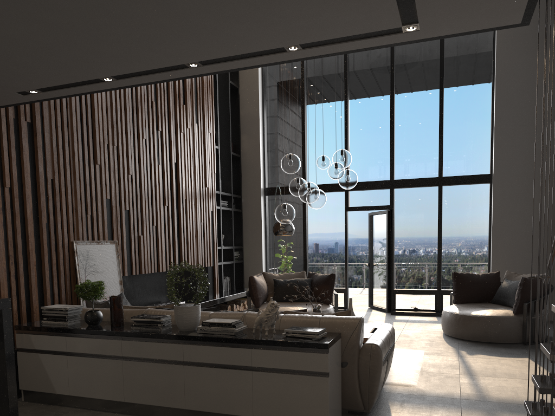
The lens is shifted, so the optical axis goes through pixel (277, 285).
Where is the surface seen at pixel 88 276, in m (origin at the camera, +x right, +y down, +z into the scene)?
(-2.13, -0.10, 5.36)

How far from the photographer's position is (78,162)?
5.28 meters

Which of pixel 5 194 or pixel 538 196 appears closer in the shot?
pixel 5 194

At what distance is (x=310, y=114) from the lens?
936 cm

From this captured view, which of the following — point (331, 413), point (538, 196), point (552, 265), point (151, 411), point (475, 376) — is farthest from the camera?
point (538, 196)

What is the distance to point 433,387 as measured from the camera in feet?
14.8

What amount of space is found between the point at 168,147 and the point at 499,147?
5.46 m

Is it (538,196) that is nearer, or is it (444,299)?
(538,196)

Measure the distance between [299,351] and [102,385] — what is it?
5.82ft

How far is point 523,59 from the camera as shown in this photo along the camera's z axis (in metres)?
7.79

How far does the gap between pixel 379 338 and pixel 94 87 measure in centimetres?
302

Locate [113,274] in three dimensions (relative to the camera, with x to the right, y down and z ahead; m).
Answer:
(-1.99, -0.12, 5.75)

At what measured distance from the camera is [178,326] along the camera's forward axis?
3.79 metres

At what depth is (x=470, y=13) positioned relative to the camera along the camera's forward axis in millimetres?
2640

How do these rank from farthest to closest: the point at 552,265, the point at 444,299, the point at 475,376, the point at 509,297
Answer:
the point at 444,299 → the point at 509,297 → the point at 475,376 → the point at 552,265

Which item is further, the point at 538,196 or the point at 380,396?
the point at 538,196

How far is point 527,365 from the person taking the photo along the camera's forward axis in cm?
521

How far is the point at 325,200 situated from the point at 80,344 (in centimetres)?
309

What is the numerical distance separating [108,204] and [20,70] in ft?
8.04

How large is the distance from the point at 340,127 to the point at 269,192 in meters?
1.88

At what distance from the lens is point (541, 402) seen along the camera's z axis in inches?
106

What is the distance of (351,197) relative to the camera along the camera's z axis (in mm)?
9235

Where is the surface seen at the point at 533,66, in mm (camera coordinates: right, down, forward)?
(4177, -3579, 7755)
